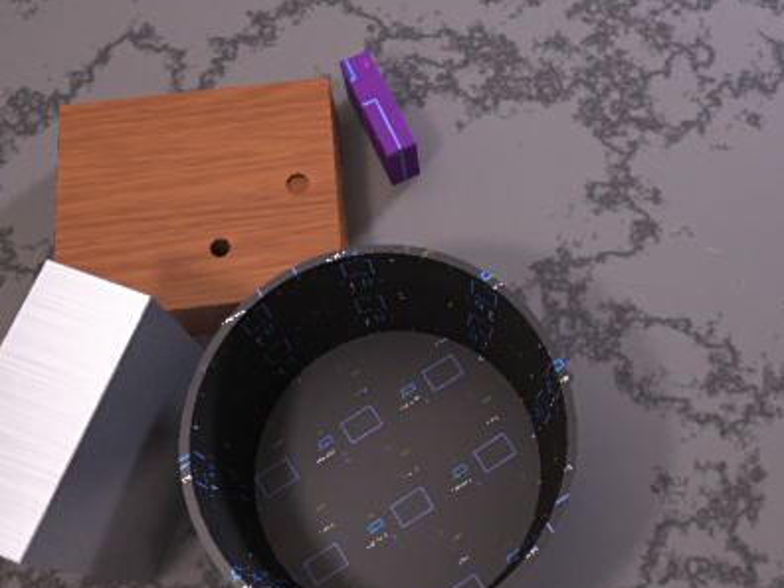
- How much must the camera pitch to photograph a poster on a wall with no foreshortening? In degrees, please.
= 72
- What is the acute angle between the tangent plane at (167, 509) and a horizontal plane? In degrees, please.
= 90
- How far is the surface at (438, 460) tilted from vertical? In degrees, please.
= 90
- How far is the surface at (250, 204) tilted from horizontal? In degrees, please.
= 0
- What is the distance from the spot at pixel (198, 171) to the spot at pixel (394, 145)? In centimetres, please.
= 12
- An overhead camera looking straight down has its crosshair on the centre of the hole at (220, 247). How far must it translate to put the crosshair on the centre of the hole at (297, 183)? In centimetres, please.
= 6
